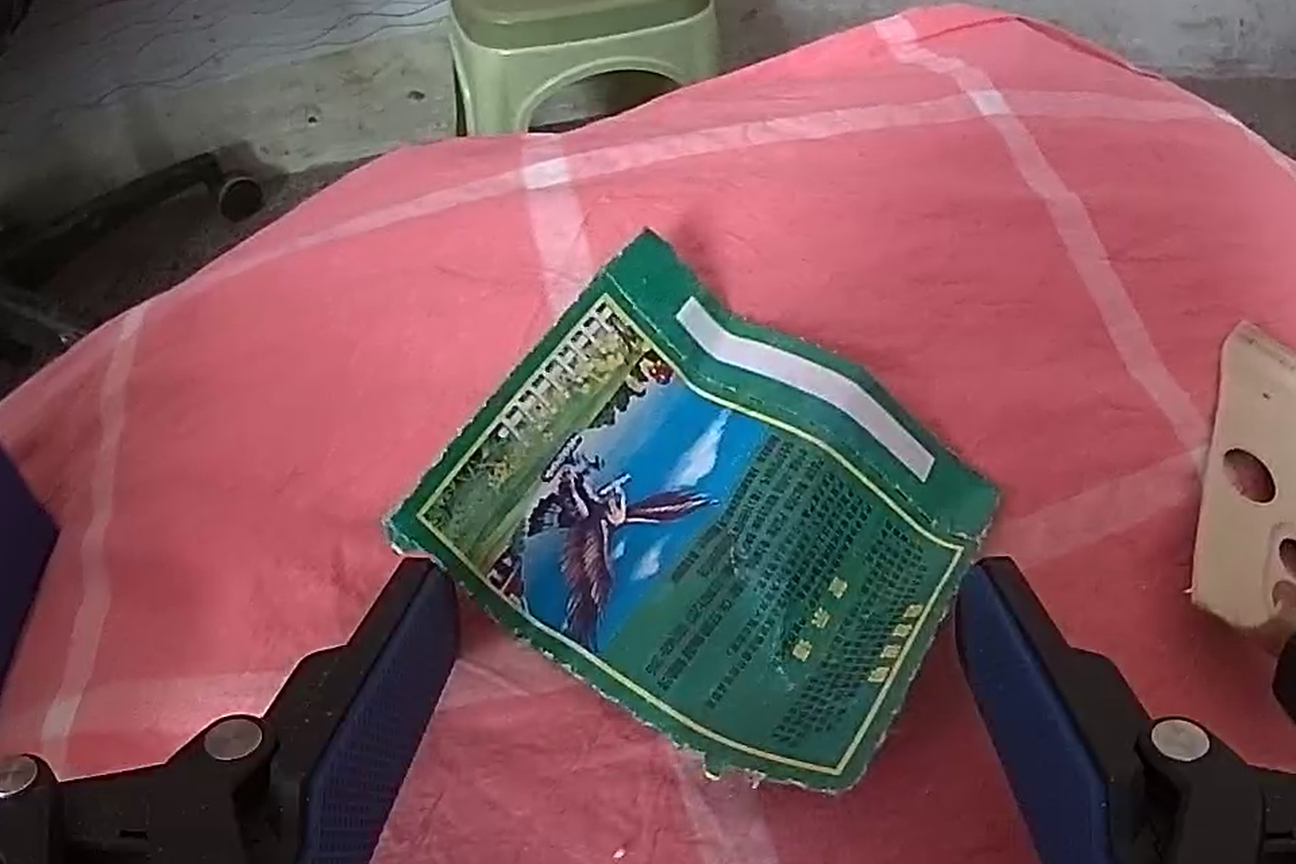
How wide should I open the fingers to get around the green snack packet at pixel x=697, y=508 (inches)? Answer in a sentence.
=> Width-wise, the green snack packet at pixel x=697, y=508 comes in at 2.8 in.
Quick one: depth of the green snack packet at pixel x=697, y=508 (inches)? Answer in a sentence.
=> The camera's distance to the green snack packet at pixel x=697, y=508 comes out to 4.5 in.
